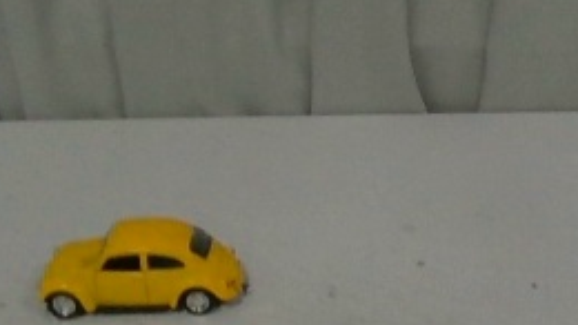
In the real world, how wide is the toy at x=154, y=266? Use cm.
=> About 5.2 cm across.
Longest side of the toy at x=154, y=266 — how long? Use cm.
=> I make the toy at x=154, y=266 about 10.8 cm.
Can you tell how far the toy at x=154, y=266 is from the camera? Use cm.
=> It's 48.9 cm away.
